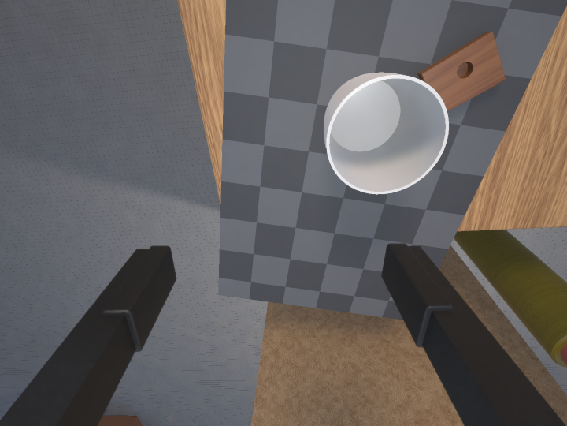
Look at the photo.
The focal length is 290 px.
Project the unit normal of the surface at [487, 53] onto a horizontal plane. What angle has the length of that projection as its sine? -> ~0°
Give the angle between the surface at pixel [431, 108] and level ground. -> ~89°
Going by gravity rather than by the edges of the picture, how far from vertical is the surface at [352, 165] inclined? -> ~4°
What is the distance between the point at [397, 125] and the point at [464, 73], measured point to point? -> ~7.1 centimetres
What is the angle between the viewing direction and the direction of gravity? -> ~29°
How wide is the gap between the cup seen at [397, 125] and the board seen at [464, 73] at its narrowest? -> ~2.1 centimetres
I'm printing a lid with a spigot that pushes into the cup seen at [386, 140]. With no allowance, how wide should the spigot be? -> ~8.1 centimetres
